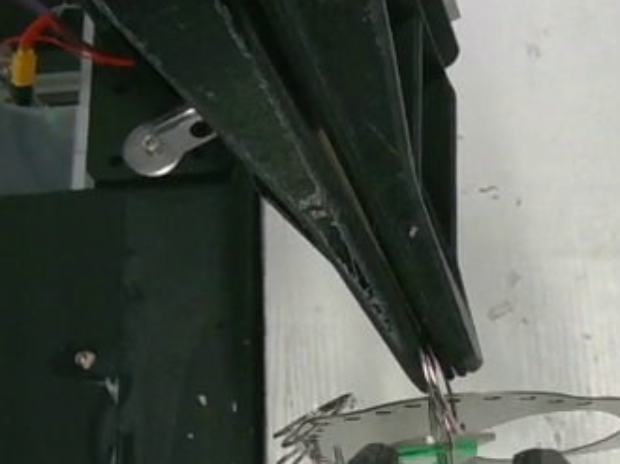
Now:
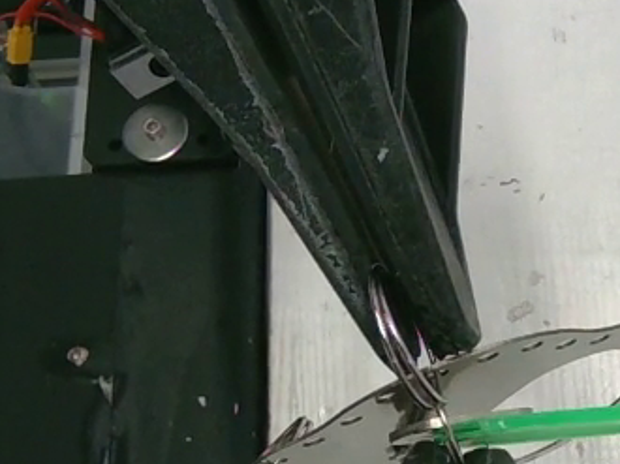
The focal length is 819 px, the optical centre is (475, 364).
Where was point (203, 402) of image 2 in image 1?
[204, 401]
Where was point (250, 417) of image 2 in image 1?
[248, 415]
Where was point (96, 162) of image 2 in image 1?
[98, 177]
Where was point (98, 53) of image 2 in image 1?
[98, 75]
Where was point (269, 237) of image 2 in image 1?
[263, 245]
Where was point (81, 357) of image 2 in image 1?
[88, 361]
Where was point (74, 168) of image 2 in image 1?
[77, 183]
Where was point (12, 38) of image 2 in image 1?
[16, 62]
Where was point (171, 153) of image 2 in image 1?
[169, 167]
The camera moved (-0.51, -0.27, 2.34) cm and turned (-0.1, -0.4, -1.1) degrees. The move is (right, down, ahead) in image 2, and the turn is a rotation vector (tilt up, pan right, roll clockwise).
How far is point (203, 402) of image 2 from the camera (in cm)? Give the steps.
Match in image 1: (204, 401)
Lens distortion: small
Without the rotation = (204, 401) rotated by (0.1, 0.4, 1.1) degrees = (210, 394)
Parallax in y = 394 - 402 = -8 px, too small to triangulate
Estimated depth ≈ 34.3 cm
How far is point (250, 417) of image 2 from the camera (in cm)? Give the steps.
Match in image 1: (248, 415)
Lens distortion: small
Without the rotation = (248, 415) rotated by (0.1, 0.4, 1.1) degrees = (253, 409)
Parallax in y = 409 - 417 = -8 px, too small to triangulate
Estimated depth ≈ 34.2 cm
